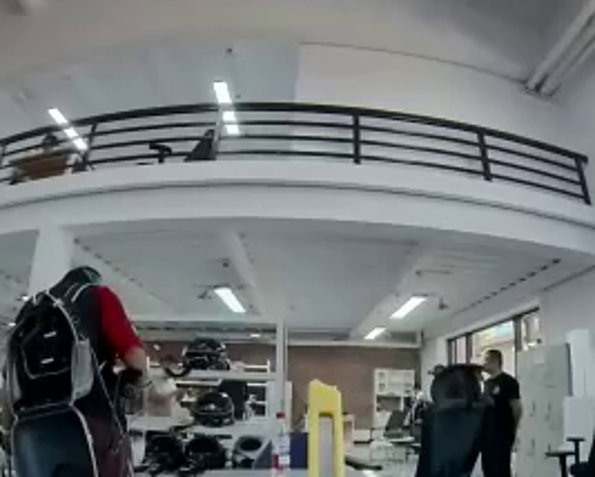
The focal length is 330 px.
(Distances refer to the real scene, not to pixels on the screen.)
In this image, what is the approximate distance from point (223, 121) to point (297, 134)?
733 millimetres

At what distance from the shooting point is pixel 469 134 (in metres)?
3.321

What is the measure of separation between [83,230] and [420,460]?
315.4 cm

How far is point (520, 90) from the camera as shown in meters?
3.759

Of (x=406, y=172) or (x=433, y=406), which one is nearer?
(x=433, y=406)

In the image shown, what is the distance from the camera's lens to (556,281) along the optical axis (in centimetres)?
353.1

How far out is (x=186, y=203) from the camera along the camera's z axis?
2.776 meters

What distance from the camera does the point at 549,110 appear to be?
3666 millimetres

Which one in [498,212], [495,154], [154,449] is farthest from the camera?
[495,154]

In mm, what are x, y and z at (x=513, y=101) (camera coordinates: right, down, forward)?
(2416, -1759, 3655)

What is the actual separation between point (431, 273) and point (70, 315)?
4000mm

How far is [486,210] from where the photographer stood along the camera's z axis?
8.973 ft

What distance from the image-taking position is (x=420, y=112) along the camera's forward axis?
346.8cm

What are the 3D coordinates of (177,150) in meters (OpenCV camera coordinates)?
(-1.192, -0.923, 3.486)

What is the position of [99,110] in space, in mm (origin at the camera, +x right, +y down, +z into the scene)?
(-3227, -2302, 5473)

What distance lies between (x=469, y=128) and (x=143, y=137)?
3.216 meters

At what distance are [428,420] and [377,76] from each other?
3.593m

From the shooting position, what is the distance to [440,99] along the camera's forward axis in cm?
356.7

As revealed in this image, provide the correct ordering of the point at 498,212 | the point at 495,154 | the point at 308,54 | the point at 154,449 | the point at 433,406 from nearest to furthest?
the point at 433,406
the point at 154,449
the point at 498,212
the point at 495,154
the point at 308,54

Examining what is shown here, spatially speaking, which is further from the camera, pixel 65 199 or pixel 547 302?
pixel 547 302

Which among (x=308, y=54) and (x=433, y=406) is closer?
(x=433, y=406)

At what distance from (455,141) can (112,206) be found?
3.165 m

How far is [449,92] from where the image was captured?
3622mm
